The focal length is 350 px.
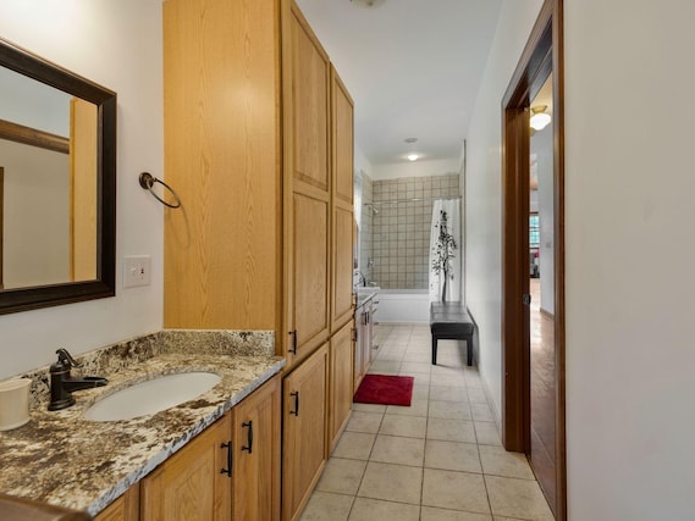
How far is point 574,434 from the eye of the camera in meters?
1.11

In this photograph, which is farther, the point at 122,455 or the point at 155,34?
the point at 155,34

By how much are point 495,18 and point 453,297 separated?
150 inches

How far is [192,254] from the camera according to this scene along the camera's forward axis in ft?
4.87

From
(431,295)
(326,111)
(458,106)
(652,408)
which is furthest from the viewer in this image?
(431,295)

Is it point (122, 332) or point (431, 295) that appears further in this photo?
point (431, 295)

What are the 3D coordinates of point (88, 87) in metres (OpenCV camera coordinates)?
(-0.87, -0.58, 1.20)

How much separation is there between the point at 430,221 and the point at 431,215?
107 mm

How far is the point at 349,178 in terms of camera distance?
2.44 meters

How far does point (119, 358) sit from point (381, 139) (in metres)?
4.27

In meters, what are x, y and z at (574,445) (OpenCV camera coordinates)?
(0.75, 0.61, 1.11)

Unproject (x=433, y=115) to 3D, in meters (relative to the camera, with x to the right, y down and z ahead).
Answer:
(0.99, -1.66, 3.95)

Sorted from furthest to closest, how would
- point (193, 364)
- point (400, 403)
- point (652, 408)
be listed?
point (400, 403) > point (193, 364) > point (652, 408)

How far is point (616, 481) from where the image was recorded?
2.79ft

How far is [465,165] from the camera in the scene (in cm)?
461

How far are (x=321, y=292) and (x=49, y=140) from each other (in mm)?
1200

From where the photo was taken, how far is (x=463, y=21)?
2.31 m

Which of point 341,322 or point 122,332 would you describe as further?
point 341,322

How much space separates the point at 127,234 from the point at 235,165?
486mm

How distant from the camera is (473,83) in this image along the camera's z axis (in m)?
3.19

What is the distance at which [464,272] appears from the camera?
4.87 metres

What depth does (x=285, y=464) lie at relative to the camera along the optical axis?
144 centimetres

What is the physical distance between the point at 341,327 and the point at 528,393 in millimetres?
1212
